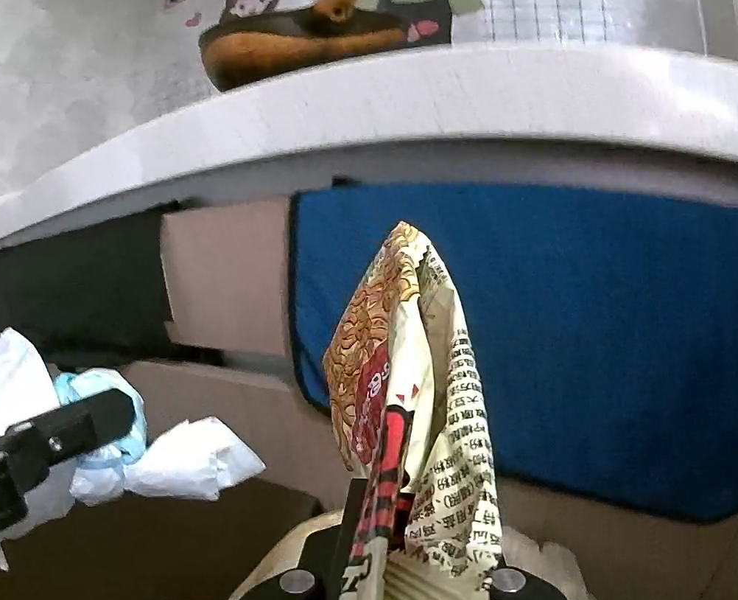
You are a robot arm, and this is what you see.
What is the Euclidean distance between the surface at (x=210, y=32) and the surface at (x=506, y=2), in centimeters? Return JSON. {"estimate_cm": 51.3}
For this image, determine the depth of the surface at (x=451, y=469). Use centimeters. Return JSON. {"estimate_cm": 8.6}
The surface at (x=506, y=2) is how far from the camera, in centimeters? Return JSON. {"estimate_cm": 66.8}
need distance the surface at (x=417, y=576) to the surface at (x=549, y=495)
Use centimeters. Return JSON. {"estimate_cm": 26.5}
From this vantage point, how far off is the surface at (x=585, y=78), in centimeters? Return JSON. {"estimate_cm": 19.0}
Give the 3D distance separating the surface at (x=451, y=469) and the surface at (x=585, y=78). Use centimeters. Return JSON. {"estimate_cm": 20.3}
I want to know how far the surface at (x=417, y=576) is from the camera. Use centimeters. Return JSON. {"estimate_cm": 7.2}
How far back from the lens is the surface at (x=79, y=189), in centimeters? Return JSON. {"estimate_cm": 39.3}
